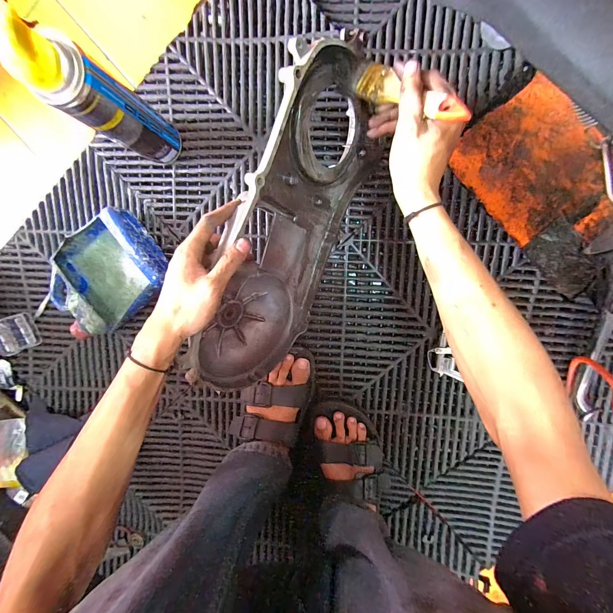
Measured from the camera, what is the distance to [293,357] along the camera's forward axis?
478 millimetres

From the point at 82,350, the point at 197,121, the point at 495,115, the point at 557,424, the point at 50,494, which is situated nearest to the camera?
the point at 557,424

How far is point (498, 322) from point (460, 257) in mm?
73

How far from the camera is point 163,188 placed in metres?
0.480

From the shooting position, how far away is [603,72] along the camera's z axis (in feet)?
0.564

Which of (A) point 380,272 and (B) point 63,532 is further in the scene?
(A) point 380,272

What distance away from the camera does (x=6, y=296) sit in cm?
53.3

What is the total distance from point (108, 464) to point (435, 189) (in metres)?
0.438

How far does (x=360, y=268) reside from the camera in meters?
0.476

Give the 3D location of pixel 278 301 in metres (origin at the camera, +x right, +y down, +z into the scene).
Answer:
(-0.044, -0.008, 0.464)

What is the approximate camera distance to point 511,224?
43.5 cm

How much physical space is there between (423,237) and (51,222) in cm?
60.7

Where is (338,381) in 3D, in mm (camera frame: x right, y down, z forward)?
(55, 128, 499)

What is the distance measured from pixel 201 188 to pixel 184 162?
0.165 ft

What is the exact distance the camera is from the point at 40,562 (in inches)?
9.64

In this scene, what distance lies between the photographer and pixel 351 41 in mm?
317

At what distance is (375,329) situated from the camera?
48.8 cm

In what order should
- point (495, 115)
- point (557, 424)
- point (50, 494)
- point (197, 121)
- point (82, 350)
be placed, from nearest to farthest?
point (557, 424) → point (50, 494) → point (495, 115) → point (197, 121) → point (82, 350)

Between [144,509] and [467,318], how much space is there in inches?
25.81

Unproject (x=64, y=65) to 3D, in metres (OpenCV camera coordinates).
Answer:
(-0.226, -0.225, 0.272)

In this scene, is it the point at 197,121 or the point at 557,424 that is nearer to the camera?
the point at 557,424

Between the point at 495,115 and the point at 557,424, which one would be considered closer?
the point at 557,424

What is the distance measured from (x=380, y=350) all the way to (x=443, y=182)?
278 mm
